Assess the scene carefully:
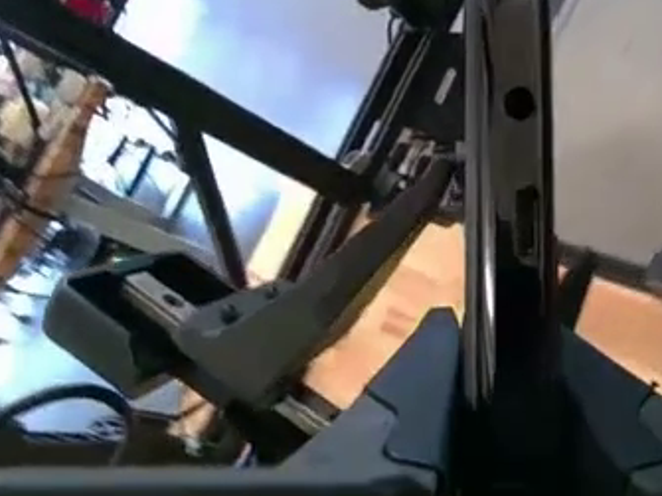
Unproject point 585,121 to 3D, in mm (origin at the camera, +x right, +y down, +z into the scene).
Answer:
(657, -327, 1564)

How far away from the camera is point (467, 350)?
0.256 feet

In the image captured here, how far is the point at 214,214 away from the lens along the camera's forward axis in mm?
695

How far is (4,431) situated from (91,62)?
0.293m

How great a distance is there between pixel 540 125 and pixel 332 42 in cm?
263.9

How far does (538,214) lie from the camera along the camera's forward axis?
7.4 cm

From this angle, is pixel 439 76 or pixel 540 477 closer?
pixel 540 477

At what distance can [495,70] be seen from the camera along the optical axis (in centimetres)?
7.6

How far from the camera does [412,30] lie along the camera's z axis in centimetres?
76.7

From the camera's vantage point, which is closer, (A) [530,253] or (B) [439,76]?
(A) [530,253]

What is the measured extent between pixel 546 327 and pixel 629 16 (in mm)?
1794

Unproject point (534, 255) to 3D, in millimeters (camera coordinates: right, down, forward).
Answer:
(24, 1, 74)

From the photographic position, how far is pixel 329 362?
0.709 meters

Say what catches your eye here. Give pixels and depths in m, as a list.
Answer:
- phone [504,230]: 0.074 m

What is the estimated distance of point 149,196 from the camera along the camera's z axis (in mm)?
2938

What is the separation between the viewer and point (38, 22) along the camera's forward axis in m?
0.539

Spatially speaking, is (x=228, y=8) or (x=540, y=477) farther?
(x=228, y=8)

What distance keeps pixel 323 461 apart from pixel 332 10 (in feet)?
9.233
